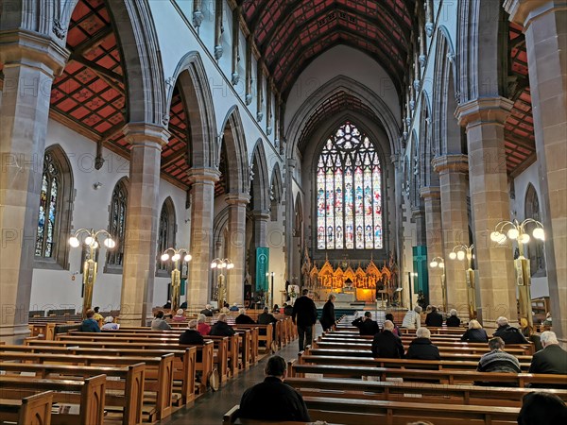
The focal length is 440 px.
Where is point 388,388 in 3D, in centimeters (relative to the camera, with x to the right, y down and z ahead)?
(81, 136, 343)

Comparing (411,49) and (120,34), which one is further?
(411,49)

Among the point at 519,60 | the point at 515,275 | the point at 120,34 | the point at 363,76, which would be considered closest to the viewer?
the point at 515,275

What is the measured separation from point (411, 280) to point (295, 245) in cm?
939

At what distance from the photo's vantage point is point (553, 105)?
530 cm

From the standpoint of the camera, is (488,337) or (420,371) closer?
(420,371)

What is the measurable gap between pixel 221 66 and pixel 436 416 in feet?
48.0

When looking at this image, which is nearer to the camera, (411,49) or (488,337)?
(488,337)

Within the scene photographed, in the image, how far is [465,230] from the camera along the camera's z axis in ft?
39.3

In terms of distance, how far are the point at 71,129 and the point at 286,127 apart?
13205mm

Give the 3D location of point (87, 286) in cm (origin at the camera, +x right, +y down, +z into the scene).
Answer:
(-392, 148, 888)

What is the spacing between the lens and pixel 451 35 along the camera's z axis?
10750 mm

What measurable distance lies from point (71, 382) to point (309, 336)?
5.48 meters

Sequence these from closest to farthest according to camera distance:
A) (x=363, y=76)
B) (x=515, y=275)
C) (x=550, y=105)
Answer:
(x=550, y=105) → (x=515, y=275) → (x=363, y=76)

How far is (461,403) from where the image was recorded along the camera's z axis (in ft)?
11.6

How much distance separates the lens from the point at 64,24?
7.40 metres

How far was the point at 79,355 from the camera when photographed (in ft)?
15.2

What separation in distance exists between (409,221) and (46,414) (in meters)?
22.9

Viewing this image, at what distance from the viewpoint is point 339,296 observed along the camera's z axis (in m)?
24.1

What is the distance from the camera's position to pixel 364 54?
2492cm

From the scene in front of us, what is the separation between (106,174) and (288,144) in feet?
38.6

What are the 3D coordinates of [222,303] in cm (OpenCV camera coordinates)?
(-221, 331, 1614)

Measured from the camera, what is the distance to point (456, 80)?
9531 millimetres
